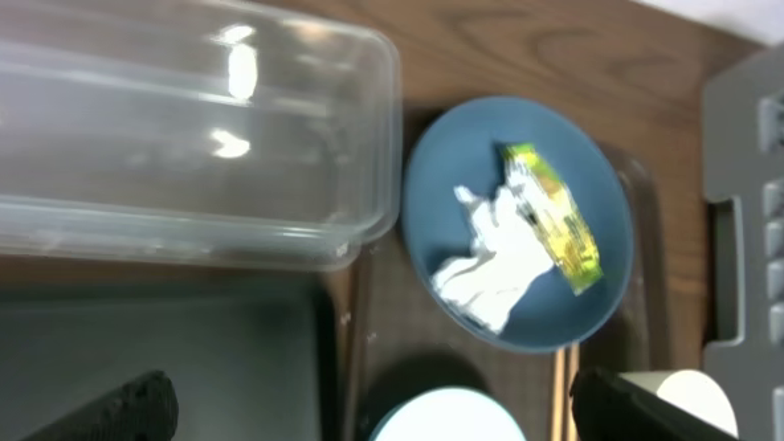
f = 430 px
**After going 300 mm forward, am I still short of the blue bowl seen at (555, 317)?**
no

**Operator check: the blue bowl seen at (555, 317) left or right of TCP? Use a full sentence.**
With the gripper as reference, the blue bowl seen at (555, 317) sits to the right.

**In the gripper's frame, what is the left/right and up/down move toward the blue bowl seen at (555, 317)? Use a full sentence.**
Aligning the claw with the blue bowl seen at (555, 317) in the gripper frame takes 147 mm right and 135 mm down.

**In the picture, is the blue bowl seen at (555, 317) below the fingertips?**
No.

